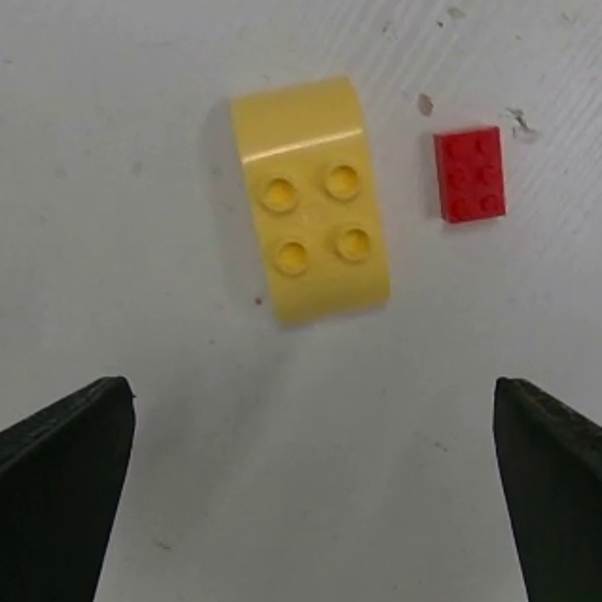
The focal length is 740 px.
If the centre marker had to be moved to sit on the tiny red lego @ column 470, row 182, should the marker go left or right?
Right
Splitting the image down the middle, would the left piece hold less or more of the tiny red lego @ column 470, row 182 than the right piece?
Less
